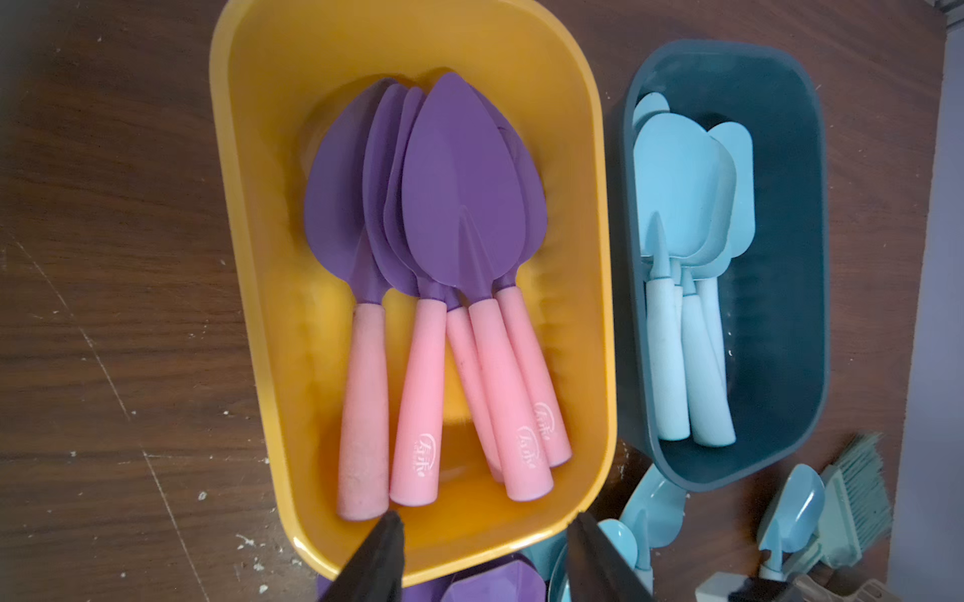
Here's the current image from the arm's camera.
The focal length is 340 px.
Prompt: The direction from the yellow storage box at (x=230, y=156) to the teal box at (x=819, y=260) in the image: down or up?
Response: Down

Prompt: Taking the teal box at (x=819, y=260) as the reference point, is the yellow storage box at (x=230, y=156) to the right or to the left in the picture?
Response: Left

Prompt: Does sliding the teal box at (x=819, y=260) across to the yellow storage box at (x=230, y=156) bring it closer to the camera or take it farther from the camera?
Response: Closer

